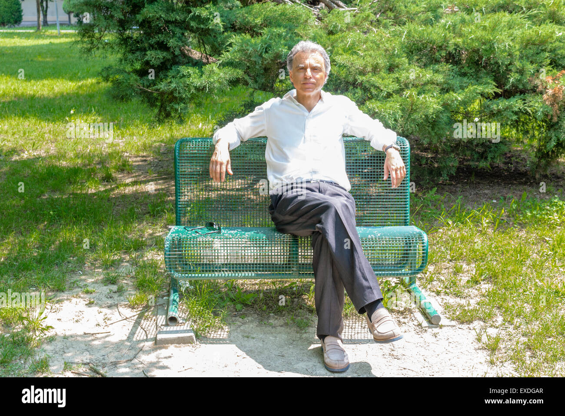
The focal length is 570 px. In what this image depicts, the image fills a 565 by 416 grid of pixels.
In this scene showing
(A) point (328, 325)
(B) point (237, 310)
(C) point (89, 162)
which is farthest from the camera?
(C) point (89, 162)

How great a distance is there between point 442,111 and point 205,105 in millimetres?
4747

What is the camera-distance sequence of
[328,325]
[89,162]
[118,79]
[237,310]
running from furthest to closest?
[89,162] > [118,79] > [237,310] > [328,325]

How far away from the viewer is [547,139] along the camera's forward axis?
544cm

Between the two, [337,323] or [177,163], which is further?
[177,163]

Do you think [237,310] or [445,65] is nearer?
[237,310]

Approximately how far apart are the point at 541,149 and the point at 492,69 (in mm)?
1037

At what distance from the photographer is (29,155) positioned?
742 cm

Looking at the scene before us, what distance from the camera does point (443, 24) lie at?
18.4 ft

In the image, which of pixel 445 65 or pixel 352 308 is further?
pixel 445 65

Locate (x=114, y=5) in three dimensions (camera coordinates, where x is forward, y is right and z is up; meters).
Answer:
(5.14, -1.53, 1.83)

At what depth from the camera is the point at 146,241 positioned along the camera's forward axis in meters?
5.06

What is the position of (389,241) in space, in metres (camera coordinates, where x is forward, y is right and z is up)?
(3.74, 0.70, -0.22)

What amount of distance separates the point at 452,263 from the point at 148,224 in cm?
282

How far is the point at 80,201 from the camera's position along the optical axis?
232 inches

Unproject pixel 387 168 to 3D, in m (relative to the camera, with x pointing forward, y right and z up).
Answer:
(3.73, 0.69, 0.26)

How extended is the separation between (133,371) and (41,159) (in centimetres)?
472

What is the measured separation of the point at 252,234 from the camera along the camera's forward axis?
3.75 metres

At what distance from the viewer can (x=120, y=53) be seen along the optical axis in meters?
5.75

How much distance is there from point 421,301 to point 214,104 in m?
6.46

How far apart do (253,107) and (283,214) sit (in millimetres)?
2292

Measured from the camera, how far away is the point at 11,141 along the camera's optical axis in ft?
25.7

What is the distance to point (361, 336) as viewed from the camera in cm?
371
